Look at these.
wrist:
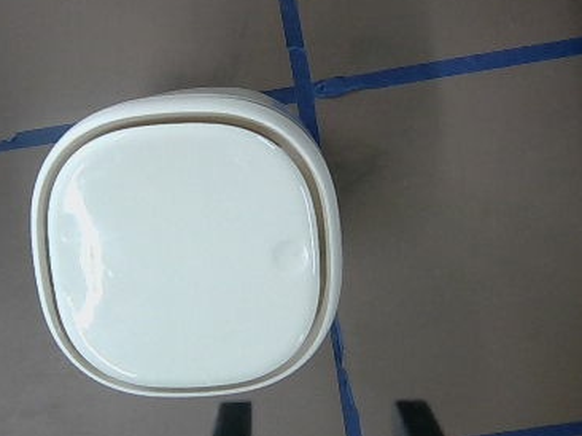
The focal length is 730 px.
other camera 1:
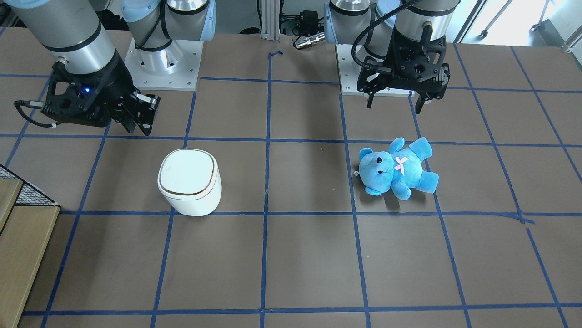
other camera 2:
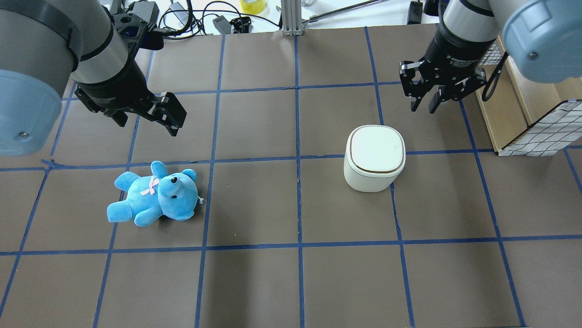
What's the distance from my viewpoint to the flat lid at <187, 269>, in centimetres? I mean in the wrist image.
30.8 cm
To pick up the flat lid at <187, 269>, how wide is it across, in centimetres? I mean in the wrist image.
13.1 cm
